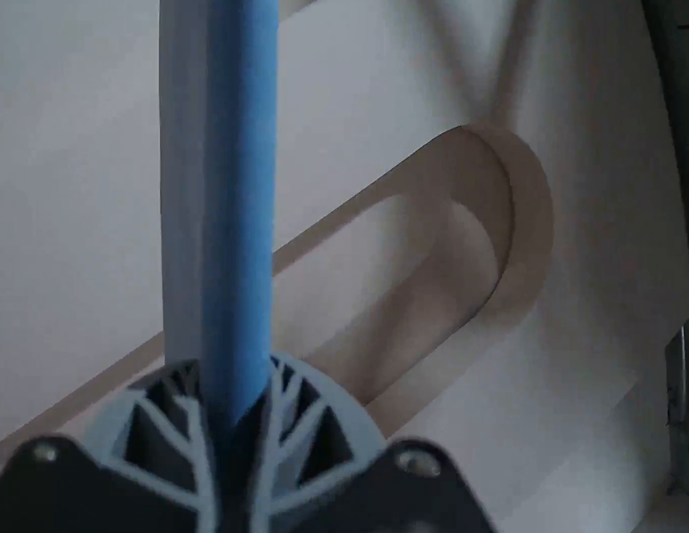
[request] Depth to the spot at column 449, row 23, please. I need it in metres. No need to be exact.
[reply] About 1.39 metres
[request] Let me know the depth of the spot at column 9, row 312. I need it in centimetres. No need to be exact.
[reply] About 100 centimetres
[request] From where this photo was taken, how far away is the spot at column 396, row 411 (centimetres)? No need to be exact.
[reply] About 176 centimetres
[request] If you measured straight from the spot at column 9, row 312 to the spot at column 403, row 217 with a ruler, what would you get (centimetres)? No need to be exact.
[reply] About 124 centimetres
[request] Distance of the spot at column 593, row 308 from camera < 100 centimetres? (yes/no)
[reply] No
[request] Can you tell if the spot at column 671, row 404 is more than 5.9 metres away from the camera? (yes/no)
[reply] No
